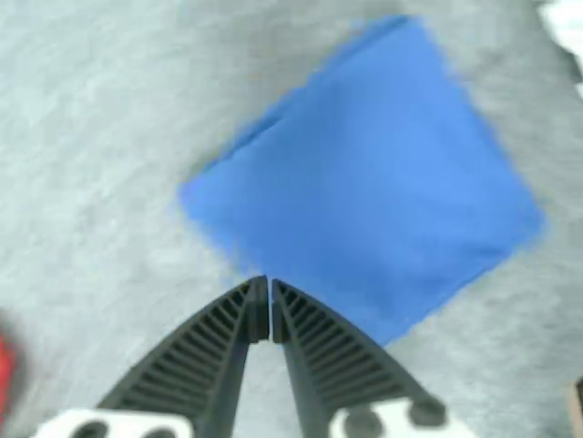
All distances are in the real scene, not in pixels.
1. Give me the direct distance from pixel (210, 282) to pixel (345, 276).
It comes to 88 mm.
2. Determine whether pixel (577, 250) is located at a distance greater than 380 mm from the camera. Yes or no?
no
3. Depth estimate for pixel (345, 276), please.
The camera is 261 mm from pixel (345, 276).
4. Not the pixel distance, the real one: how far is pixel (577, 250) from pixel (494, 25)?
That's roughly 146 mm.
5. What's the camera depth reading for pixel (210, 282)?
270 mm from the camera.
